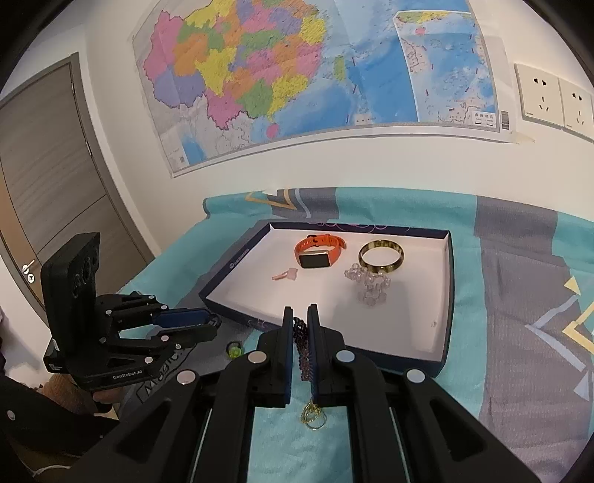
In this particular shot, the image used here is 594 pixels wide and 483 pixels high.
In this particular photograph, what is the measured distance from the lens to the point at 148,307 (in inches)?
7.55

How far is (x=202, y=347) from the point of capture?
0.827 feet

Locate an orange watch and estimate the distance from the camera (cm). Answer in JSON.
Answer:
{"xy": [319, 253], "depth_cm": 29.7}

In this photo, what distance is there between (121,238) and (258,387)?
153.4 cm

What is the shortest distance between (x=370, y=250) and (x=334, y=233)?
0.06 metres

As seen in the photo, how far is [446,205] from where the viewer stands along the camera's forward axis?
299mm

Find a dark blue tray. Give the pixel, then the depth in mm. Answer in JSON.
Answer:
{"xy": [444, 297], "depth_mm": 211}

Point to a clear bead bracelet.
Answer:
(368, 284)

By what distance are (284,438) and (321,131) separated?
0.43 meters

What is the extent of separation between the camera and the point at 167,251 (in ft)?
1.68

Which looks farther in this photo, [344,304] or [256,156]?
[256,156]

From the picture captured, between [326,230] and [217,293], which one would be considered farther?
[326,230]

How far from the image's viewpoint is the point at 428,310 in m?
0.21

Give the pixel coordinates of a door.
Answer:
(48, 193)

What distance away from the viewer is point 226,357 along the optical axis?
0.766 ft

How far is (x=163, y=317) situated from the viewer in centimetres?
19.0

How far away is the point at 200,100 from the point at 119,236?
44.85 inches

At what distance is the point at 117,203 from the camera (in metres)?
1.05

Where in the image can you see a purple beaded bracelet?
[303,353]

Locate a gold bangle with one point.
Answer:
(381, 256)

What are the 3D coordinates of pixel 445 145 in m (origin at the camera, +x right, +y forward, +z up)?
(0.223, 0.262, 0.169)

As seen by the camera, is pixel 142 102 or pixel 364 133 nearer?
pixel 364 133

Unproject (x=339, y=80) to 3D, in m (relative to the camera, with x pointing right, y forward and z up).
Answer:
(0.067, 0.280, 0.283)
